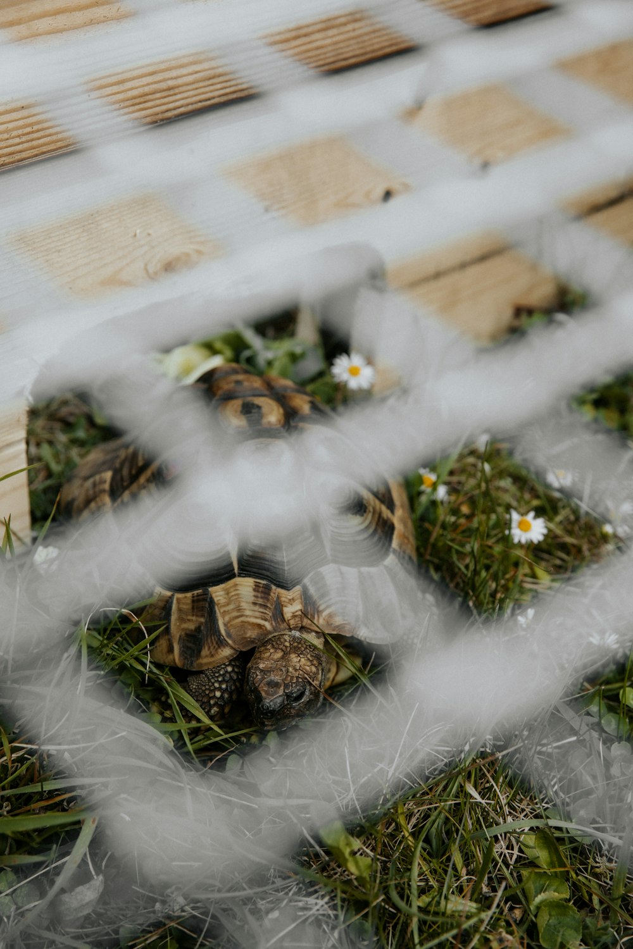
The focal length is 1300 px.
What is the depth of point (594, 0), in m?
0.723
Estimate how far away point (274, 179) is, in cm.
63.6
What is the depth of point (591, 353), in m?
0.819
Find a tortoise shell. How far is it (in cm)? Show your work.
Pixel: (254, 569)
Edges: (94, 449), (378, 637)
Span in pixels = √((378 − 94)² + (637 − 449)²) = 341 px
Actual span ≈ 16.0 cm
Depth = focal length × actual span / span in pixels = 1300 × 16.0 / 341 = 61.0 cm
